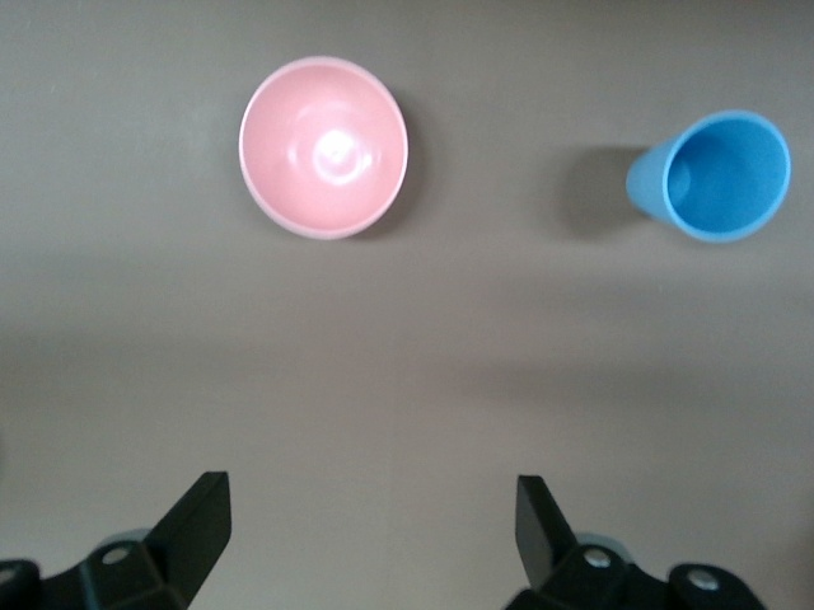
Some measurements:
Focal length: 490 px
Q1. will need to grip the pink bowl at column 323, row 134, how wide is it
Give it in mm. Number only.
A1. 133

